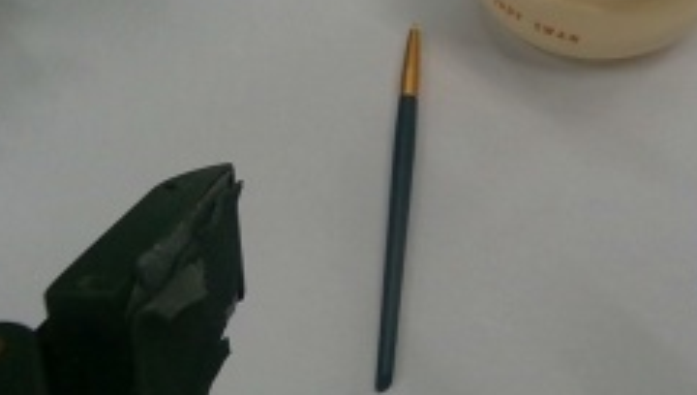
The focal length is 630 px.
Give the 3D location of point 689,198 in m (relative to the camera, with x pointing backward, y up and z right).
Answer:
(-0.209, -0.001, 0.119)

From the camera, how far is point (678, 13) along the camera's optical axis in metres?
0.215

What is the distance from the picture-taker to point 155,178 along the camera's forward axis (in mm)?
251

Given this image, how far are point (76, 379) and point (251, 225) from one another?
163 millimetres

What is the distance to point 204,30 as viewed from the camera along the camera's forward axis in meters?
0.286

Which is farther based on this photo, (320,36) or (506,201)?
(320,36)

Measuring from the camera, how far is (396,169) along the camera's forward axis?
0.232 metres

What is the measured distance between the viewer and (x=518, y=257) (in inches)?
8.29

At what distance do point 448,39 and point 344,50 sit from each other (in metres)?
0.044

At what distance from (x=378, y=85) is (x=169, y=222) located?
7.22 inches

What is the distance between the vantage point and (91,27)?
0.297 m

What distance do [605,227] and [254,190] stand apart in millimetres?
128

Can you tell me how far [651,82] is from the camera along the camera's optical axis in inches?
9.23

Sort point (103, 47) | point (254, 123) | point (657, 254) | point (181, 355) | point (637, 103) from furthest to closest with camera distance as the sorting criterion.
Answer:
point (103, 47) > point (254, 123) > point (637, 103) > point (657, 254) > point (181, 355)

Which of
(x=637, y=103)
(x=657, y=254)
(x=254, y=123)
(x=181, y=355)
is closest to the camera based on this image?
(x=181, y=355)

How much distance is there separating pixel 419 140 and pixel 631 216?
3.21 inches

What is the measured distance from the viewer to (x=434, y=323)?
205 mm

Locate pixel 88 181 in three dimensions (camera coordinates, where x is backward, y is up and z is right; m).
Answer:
(-0.255, 0.006, -0.100)

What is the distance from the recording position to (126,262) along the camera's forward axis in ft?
0.241

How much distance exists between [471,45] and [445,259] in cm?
9.7

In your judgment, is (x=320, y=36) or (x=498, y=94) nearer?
(x=498, y=94)

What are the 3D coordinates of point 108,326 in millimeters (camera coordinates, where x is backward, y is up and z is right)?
(-69, -13, -25)

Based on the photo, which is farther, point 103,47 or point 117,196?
point 103,47
